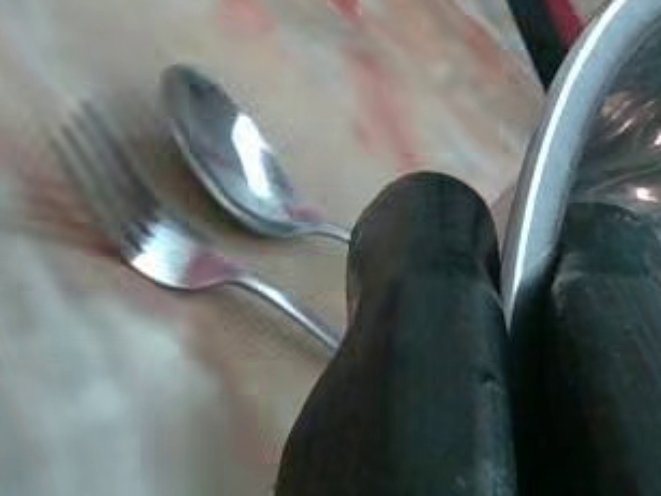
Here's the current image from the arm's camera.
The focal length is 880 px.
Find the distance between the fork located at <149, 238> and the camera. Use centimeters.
22.1 cm
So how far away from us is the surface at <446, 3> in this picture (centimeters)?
48.4 cm
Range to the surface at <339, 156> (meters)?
0.306 m
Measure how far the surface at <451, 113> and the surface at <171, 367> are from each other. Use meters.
0.230 m
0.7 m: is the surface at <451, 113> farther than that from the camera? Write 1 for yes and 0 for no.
0
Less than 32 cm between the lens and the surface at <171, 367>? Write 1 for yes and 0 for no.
1
